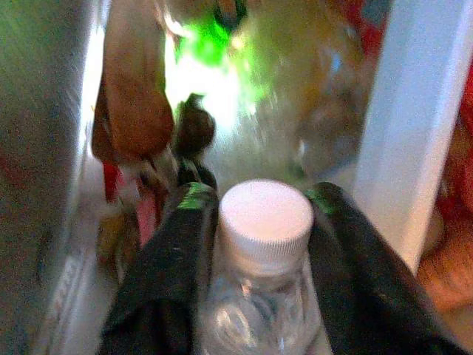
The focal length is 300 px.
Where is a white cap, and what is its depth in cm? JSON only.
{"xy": [267, 216], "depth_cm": 8.6}
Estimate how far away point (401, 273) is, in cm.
6.1
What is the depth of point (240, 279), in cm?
9.1
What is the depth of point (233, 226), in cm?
8.2
